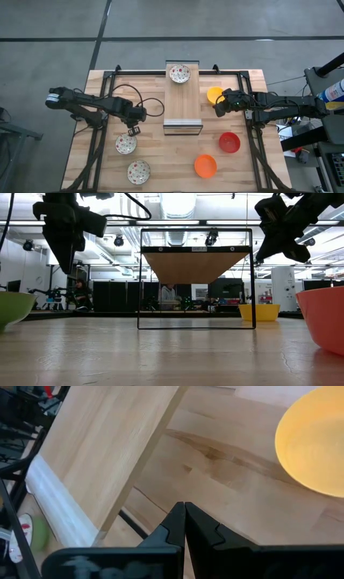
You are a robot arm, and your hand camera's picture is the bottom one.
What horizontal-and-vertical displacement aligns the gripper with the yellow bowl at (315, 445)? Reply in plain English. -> Approximately 15.9 cm to the right and 2.6 cm up.
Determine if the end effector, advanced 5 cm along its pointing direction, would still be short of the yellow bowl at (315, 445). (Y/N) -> Y
